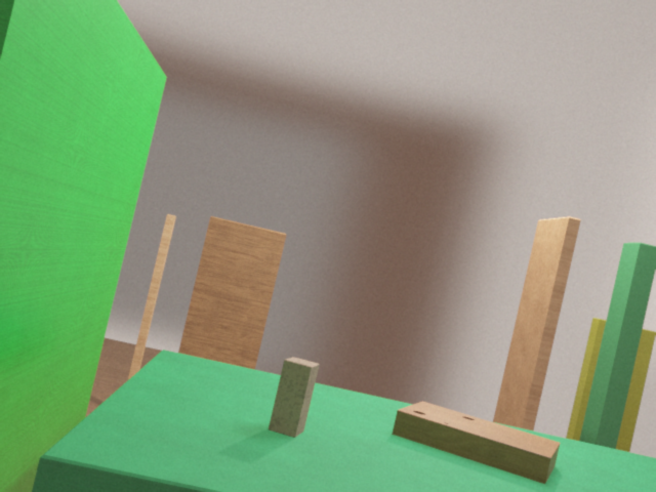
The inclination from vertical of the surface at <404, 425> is 0°.
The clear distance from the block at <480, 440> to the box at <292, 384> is 137 mm.
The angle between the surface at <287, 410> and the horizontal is 90°.
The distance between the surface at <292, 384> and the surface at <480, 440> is 236 mm.
